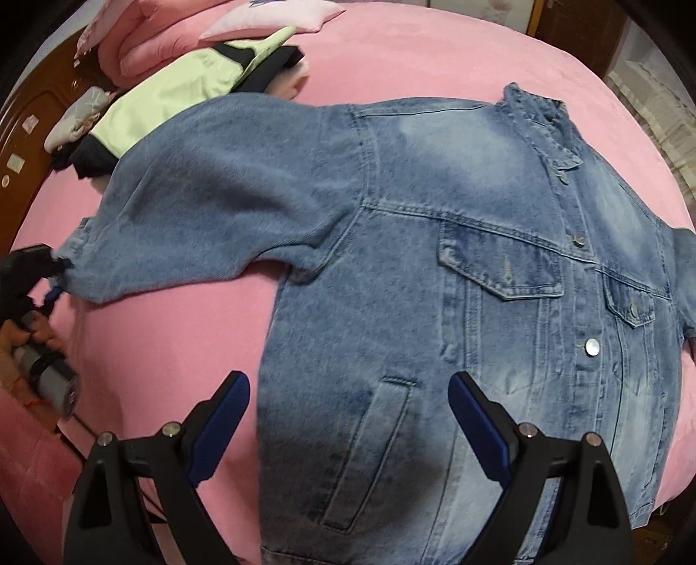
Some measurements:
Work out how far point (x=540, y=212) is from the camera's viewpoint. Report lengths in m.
About 0.201 meters from the camera.
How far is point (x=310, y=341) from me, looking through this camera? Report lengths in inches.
Close to 7.1 inches.
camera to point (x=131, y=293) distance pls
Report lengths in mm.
Maybe 210 millimeters.
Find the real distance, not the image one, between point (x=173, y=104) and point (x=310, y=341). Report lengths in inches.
Straight line: 11.8 inches.
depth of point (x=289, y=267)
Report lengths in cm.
20.0 centimeters or so.
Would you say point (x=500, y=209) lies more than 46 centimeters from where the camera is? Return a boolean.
false
